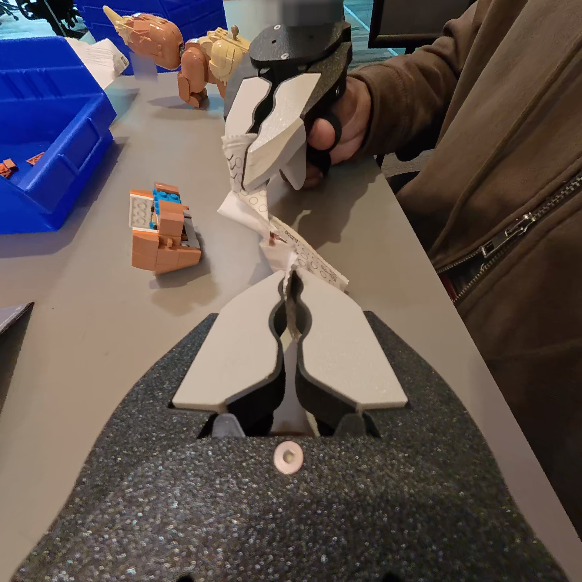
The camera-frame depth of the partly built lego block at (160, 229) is 18 cm.
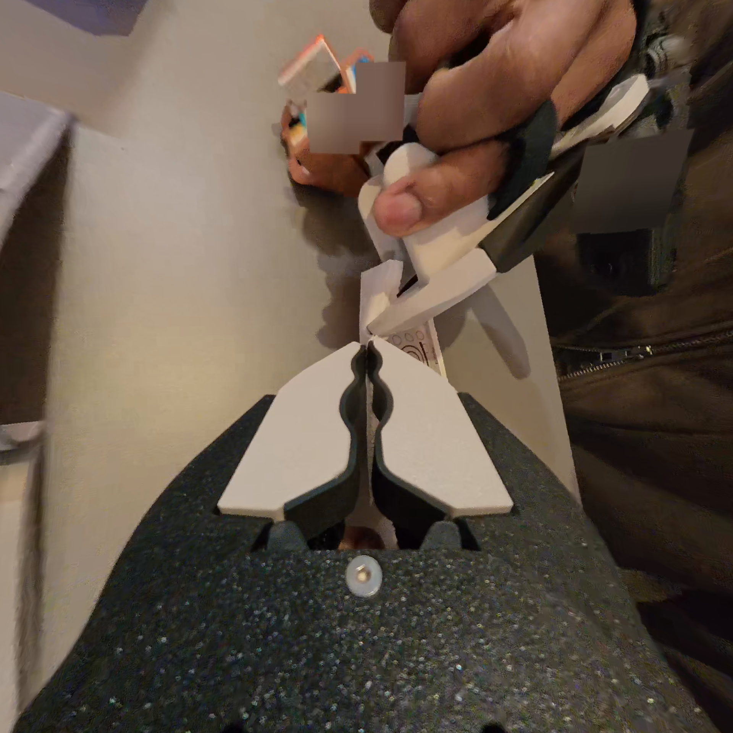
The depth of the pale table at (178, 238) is 15 cm.
